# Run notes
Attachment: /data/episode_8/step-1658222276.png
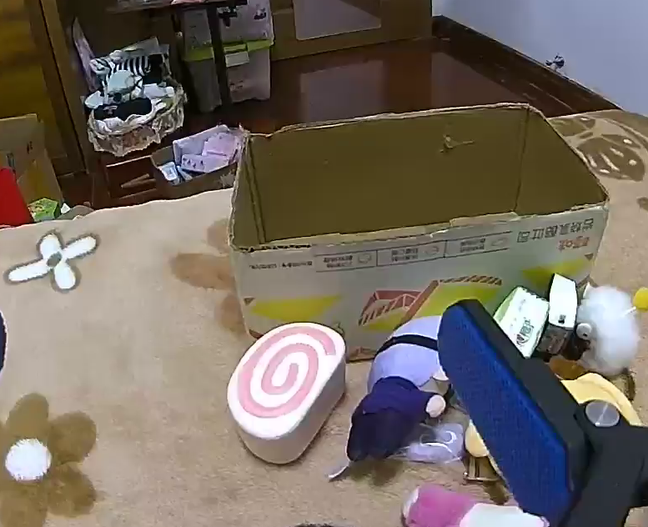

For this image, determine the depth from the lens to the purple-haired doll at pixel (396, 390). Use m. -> 0.278 m
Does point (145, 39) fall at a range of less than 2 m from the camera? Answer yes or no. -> yes
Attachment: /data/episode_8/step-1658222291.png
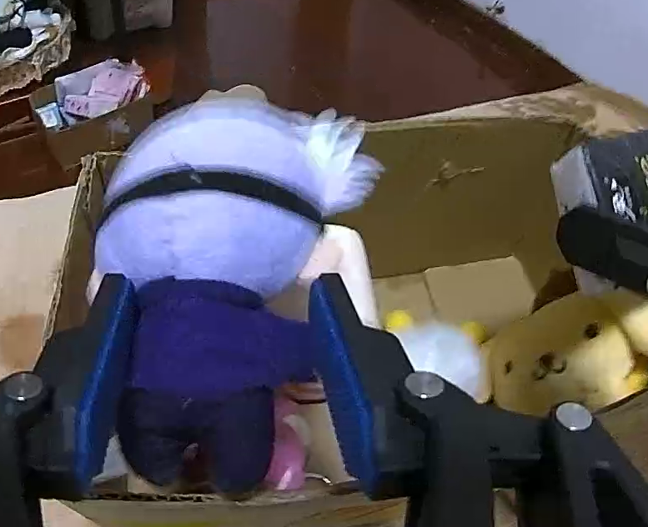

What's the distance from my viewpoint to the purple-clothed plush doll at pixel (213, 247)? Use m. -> 0.103 m
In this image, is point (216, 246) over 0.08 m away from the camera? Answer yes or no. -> yes
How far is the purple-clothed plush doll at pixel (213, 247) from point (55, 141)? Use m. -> 0.954 m
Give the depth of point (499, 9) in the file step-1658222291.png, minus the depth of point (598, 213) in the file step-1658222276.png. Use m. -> 1.125 m
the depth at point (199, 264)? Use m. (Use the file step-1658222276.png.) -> 0.436 m
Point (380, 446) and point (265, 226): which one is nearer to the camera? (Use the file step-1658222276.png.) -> point (380, 446)
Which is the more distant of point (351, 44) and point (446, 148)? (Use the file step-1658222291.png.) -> point (351, 44)
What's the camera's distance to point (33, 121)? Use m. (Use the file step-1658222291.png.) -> 0.923 m
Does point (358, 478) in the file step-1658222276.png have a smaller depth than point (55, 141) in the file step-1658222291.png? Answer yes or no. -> yes
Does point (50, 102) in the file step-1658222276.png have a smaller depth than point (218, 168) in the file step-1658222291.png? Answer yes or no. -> no
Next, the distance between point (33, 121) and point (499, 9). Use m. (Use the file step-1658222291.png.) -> 1.372 m
